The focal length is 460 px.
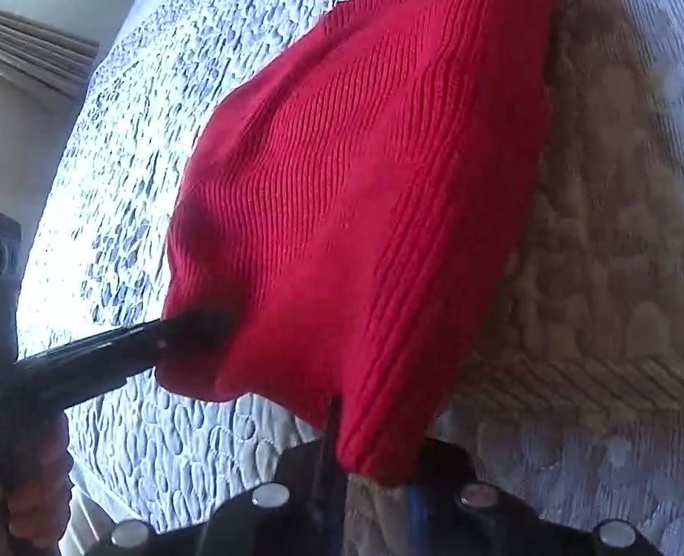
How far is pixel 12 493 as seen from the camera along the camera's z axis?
17.0cm

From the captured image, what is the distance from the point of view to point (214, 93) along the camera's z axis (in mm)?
444

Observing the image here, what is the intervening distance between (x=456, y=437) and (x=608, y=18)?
0.197 m

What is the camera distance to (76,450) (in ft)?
1.459

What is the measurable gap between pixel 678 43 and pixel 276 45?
0.352 meters

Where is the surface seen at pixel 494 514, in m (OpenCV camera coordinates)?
(0.027, 0.043, 0.071)

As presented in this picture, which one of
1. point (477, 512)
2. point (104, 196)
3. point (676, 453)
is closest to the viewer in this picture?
point (477, 512)

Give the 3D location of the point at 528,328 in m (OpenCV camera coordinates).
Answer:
(0.068, 0.018, 0.156)

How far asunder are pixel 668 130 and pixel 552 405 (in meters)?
0.111

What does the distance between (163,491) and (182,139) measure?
34.3 centimetres

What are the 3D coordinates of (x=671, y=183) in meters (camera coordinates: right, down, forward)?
(0.114, -0.035, 0.127)

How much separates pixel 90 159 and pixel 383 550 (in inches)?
30.97

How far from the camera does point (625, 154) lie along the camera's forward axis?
0.142m

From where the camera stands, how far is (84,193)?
2.176ft

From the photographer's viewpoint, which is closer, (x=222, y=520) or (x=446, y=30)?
(x=222, y=520)

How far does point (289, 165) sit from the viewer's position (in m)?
0.232

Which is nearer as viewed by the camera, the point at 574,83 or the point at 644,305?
the point at 644,305

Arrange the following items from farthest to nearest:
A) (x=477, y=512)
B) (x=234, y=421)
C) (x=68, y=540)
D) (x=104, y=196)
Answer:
(x=104, y=196) > (x=68, y=540) > (x=234, y=421) > (x=477, y=512)

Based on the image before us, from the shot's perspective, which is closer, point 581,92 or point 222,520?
point 222,520

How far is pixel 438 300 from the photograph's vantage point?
10.6 centimetres

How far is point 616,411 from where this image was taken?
126 millimetres

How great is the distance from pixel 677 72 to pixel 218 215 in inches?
9.41

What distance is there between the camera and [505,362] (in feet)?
0.522
